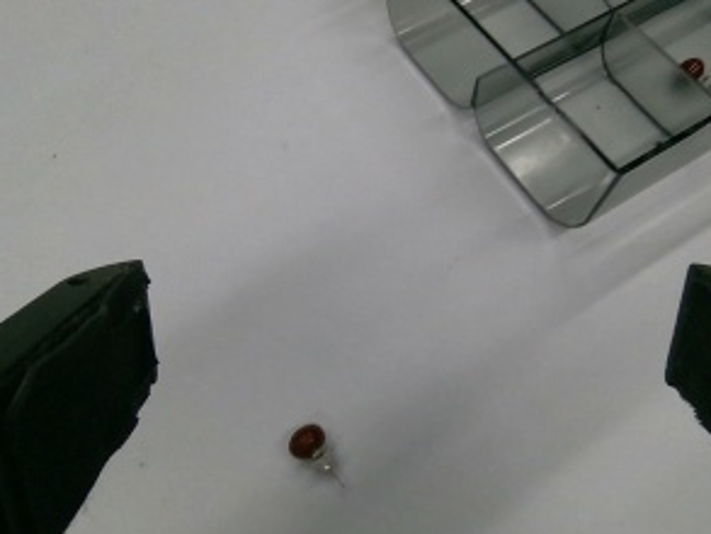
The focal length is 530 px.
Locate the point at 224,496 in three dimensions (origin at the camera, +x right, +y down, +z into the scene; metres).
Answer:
(-0.039, 0.069, 0.159)

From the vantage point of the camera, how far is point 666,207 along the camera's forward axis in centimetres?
18.5

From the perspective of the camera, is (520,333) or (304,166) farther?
(304,166)

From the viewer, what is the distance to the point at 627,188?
0.525 feet

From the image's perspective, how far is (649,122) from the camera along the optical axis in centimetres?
19.9

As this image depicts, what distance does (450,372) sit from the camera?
0.553ft

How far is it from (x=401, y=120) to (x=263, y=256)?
7.7cm

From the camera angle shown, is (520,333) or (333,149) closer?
(520,333)

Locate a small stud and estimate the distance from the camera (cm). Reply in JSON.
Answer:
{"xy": [309, 442], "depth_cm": 15.4}

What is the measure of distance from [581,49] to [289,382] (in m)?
0.166

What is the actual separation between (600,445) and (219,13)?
0.760 feet

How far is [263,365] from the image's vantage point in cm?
17.4

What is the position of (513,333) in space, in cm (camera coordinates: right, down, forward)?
(5.2, 2.2, 17.2)

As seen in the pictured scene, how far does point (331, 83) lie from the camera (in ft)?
0.719

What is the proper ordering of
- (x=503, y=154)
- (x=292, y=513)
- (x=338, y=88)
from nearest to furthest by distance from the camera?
1. (x=292, y=513)
2. (x=503, y=154)
3. (x=338, y=88)

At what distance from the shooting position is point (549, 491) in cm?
15.2

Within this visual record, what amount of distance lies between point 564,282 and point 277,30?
0.161 meters

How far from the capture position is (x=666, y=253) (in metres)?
0.179
